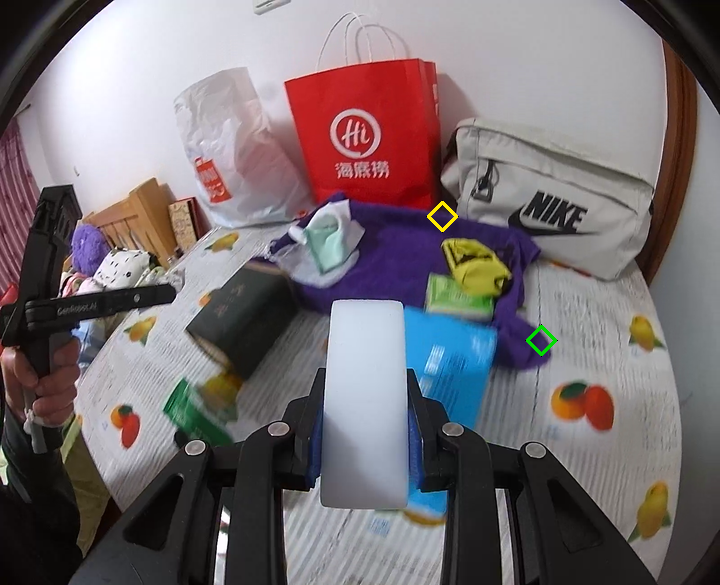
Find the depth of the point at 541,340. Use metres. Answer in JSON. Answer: {"estimate_m": 0.242}
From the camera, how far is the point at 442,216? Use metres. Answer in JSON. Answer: {"estimate_m": 0.392}
